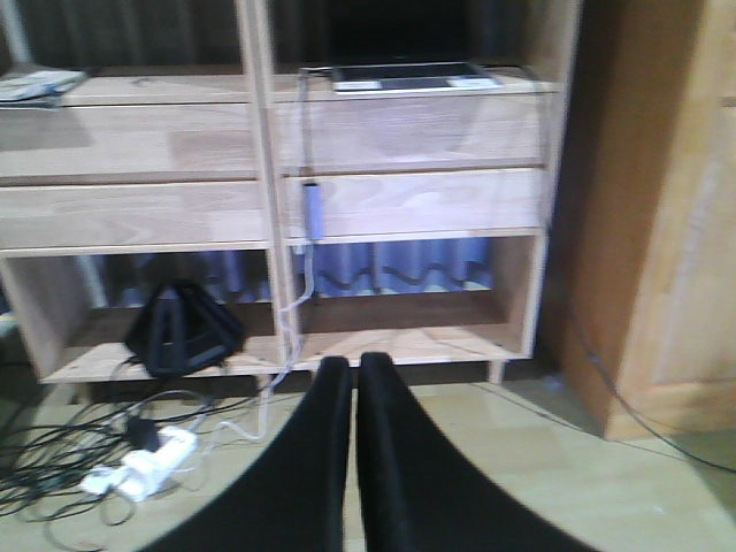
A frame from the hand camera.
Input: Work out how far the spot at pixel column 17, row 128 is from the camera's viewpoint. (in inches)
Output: It's about 42.5 inches away.
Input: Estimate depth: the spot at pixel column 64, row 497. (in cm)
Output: That's 121.3 centimetres.
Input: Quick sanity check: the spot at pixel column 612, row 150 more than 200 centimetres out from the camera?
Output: No.
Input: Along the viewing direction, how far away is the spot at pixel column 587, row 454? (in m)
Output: Its depth is about 1.275 metres.
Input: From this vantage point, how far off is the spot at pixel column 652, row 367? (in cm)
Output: 122.5 centimetres.
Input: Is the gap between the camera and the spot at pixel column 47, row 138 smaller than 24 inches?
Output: No.
